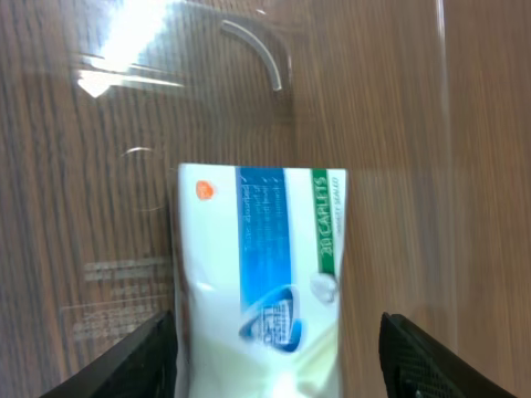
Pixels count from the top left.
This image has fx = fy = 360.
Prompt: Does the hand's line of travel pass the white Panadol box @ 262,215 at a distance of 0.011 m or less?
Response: no

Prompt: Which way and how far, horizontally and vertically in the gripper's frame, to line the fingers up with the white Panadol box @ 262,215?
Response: 0.007 m to the left, 0.024 m up

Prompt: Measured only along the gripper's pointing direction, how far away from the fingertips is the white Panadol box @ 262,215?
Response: 0.019 m

